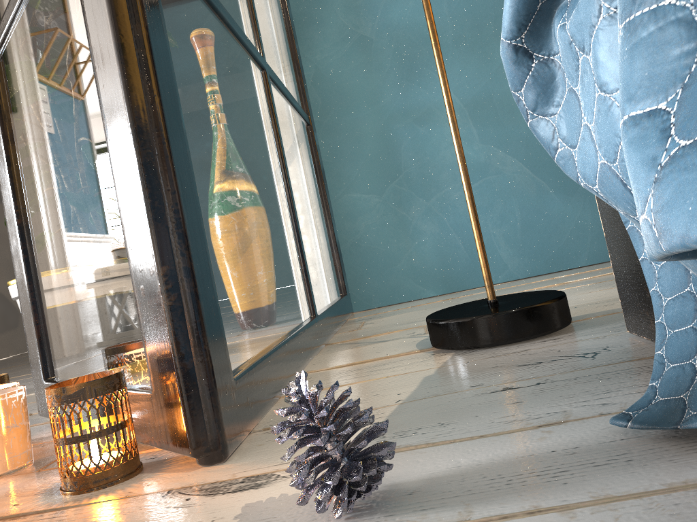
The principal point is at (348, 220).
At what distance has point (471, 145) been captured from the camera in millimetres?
1955

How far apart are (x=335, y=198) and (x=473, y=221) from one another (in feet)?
3.33

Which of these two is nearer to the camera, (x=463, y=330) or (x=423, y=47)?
(x=463, y=330)

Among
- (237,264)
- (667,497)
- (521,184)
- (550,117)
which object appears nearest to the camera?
(667,497)

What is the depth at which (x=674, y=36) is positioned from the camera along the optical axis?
0.60 feet

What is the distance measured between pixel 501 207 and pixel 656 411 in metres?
1.52

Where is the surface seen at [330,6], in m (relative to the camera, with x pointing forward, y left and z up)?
(2.02, 0.06, 0.72)

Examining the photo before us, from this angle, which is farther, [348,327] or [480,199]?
[480,199]

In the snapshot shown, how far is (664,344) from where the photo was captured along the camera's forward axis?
49 cm

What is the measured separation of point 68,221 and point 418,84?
1.37m

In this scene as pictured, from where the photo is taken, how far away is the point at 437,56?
3.37 feet

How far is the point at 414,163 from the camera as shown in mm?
1971

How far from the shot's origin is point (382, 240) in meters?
1.97

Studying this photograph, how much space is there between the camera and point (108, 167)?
2.31ft

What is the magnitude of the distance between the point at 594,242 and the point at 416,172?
0.60 metres

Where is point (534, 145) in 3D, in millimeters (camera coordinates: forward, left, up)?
(1935, -598, 238)

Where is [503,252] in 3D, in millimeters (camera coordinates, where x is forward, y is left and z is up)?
(1929, -496, -105)

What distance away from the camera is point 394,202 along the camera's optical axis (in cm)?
197

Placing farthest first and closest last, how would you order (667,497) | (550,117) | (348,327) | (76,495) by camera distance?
(348,327), (76,495), (550,117), (667,497)

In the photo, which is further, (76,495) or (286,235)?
(286,235)

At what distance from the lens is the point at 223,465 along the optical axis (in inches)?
23.4

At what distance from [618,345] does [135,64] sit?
2.13ft

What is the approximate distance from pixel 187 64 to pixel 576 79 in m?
0.54
